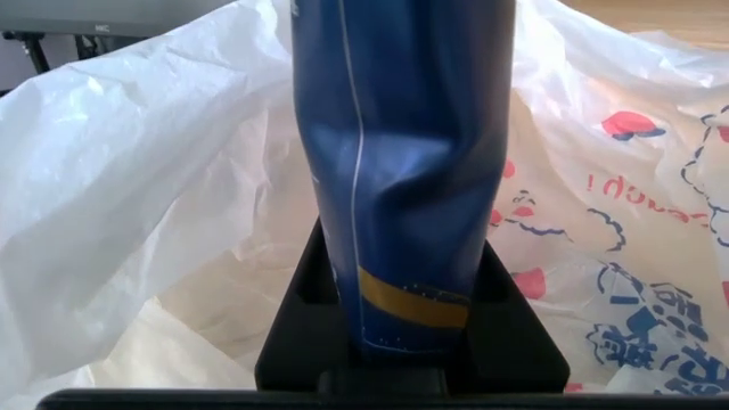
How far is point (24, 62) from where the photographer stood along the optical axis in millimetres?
847

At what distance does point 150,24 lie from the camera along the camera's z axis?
46.1cm

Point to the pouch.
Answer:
(401, 160)

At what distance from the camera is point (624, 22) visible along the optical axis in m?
0.362
